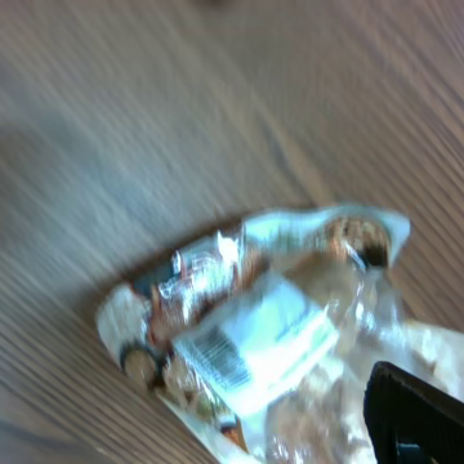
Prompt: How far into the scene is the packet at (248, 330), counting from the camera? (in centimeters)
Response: 15.5 cm

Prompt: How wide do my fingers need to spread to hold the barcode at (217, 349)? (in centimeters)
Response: 1.3 cm

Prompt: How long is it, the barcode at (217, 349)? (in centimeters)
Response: 2.2 cm

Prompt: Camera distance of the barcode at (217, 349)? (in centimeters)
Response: 15.5 cm

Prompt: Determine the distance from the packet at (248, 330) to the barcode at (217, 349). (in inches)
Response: 0.5 in

